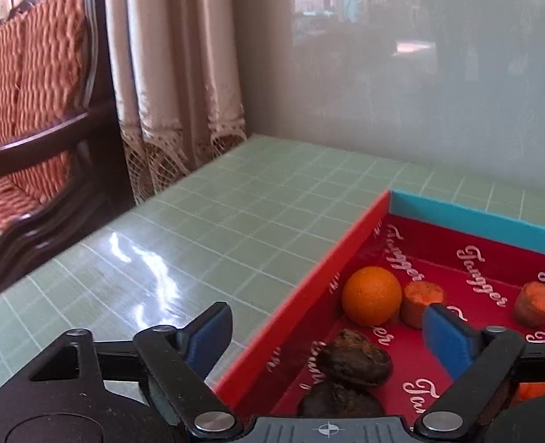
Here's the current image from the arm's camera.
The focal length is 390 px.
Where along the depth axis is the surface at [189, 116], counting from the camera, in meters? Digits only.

0.584

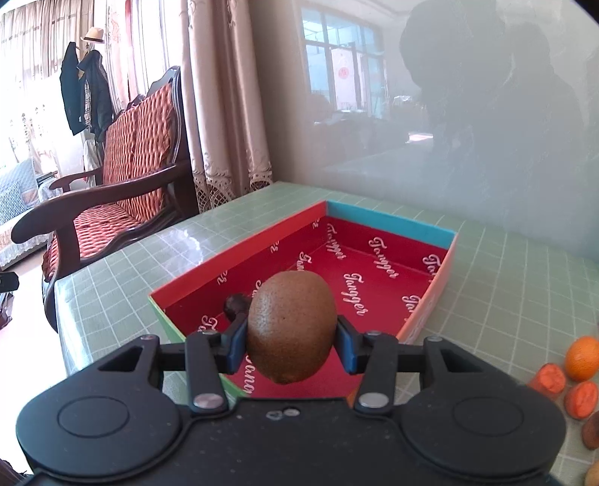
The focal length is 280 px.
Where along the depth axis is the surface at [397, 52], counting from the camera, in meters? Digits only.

0.388

